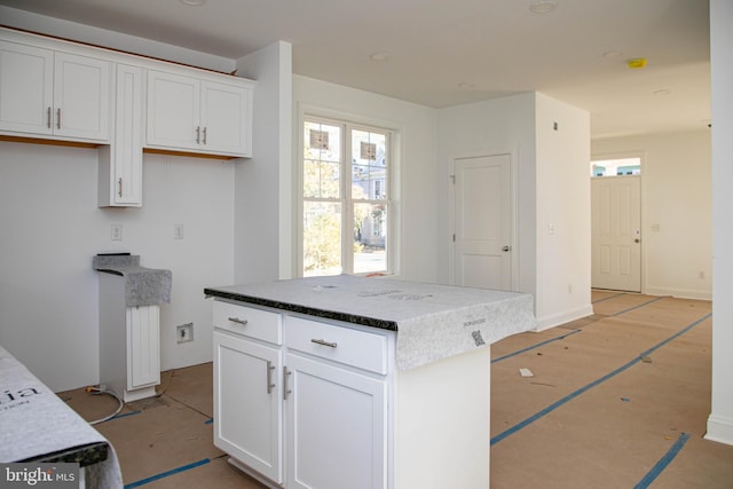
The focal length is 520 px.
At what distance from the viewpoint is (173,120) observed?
3.87 meters

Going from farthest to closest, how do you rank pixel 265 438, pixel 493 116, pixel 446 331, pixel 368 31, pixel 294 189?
pixel 493 116 → pixel 294 189 → pixel 368 31 → pixel 265 438 → pixel 446 331

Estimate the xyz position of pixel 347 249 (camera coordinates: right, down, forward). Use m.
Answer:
(-0.20, 0.05, 5.55)

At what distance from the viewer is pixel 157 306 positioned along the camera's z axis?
359cm

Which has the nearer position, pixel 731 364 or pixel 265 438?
pixel 265 438

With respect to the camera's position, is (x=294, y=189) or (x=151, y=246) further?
(x=294, y=189)

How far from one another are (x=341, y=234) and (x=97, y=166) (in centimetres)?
246

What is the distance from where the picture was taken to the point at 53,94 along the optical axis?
10.9ft

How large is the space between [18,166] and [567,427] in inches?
154

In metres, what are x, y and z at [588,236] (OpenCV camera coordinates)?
(2.88, -0.10, 6.76)

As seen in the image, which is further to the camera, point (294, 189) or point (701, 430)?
point (294, 189)

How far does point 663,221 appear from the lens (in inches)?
330

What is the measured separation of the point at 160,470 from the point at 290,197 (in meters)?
2.22

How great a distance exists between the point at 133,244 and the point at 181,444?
1804 millimetres

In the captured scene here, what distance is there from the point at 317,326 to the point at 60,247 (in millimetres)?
2602

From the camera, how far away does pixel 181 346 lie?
4.36m

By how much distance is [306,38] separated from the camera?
404 centimetres

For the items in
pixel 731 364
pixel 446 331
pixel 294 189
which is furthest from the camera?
pixel 294 189

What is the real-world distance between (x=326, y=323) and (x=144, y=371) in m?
2.13

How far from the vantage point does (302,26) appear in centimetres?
382

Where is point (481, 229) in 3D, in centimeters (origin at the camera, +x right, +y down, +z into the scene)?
(138, -18, 627)

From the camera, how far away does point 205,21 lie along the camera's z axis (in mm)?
3695

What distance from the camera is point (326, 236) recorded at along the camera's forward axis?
5375 millimetres
